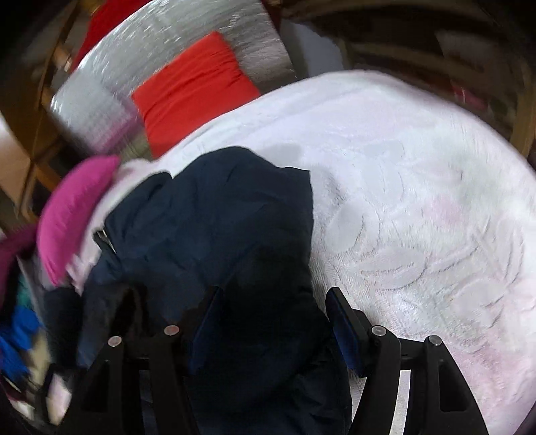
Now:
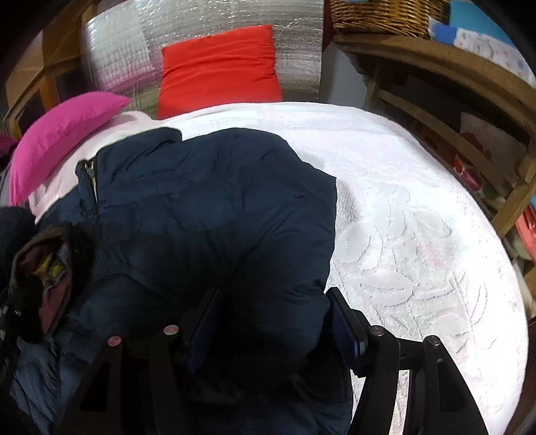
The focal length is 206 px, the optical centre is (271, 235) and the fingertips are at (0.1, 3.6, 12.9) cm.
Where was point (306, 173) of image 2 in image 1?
[270, 178]
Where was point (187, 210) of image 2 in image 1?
[182, 249]
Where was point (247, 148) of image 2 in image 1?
[214, 173]
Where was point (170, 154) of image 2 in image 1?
[159, 201]
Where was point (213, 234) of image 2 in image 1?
[203, 266]
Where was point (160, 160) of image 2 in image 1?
[153, 209]
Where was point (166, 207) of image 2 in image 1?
[166, 253]
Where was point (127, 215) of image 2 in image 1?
[143, 267]
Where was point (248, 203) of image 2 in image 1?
[223, 229]
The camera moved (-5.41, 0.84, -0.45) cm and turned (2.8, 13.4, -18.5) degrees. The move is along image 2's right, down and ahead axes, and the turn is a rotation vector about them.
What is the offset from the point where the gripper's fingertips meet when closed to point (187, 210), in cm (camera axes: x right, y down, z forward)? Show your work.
Same point in image 1: (182, 249)
Lens distortion: small
With the camera's turn undone = (182, 249) rotated by (-2.8, -13.4, 18.5) degrees = (116, 220)
Shift in x = 116 - 187 = -71 px
Pixels from centre = 116 - 271 = -155 px
Depth = (focal length · move right - pixels from centre · move ahead) / shift = (206 · (-5.41) - (-155) · (-0.45)) / (-71) = (-1114.46 - 69.75) / (-71) = -1184.21 / (-71) = 16.7 cm
Right of the camera ≈ -7.2 cm
Down from the camera ≈ -2.1 cm
Offset = (right, down, depth) - fingertips = (-7.2, -2.1, 16.7) - (0.1, 3.6, 12.9) = (-7.3, -5.7, 3.8) cm
If I closed now, would that point be between the fingertips? no
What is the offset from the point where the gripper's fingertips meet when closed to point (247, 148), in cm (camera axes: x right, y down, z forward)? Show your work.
Same point in image 1: (214, 173)
Lens distortion: small
With the camera's turn undone = (214, 173) rotated by (-2.8, -13.4, 18.5) degrees = (184, 155)
Shift in x = 184 - 247 = -63 px
Pixels from centre = 184 - 271 = -87 px
Depth = (focal length · move right - pixels from centre · move ahead) / shift = (206 · (-5.41) - (-87) · (-0.45)) / (-63) = (-1114.46 - 39.15) / (-63) = -1153.61 / (-63) = 18.3 cm
Right of the camera ≈ -2.3 cm
Down from the camera ≈ -8.3 cm
Offset = (right, down, depth) - fingertips = (-2.3, -8.3, 18.3) - (0.1, 3.6, 12.9) = (-2.4, -11.9, 5.4) cm
If I closed now, would that point be between the fingertips? no
